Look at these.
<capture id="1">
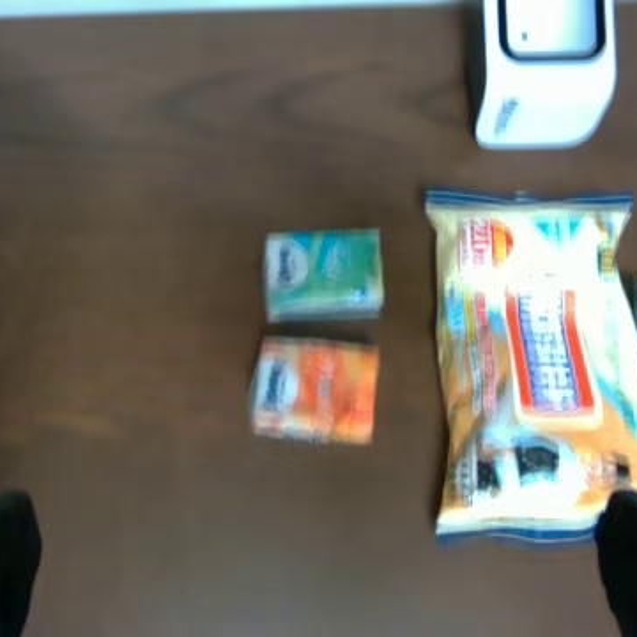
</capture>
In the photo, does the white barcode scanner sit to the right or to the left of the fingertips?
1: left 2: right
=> 2
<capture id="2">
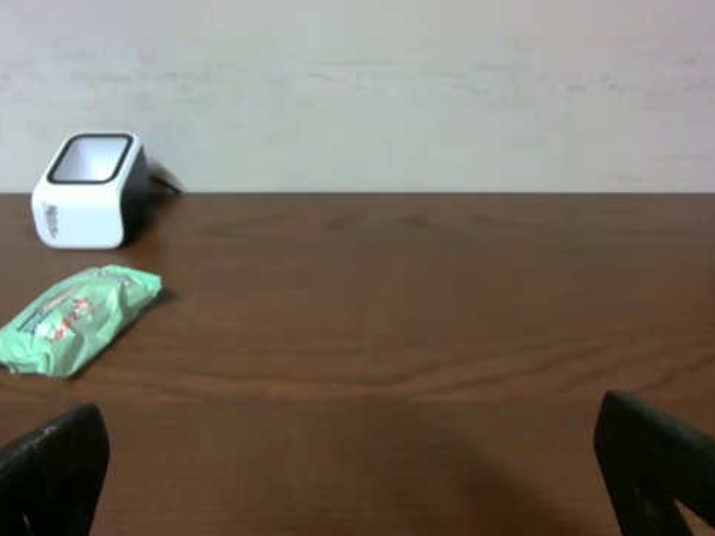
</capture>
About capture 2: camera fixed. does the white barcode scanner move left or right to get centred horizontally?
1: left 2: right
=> 2
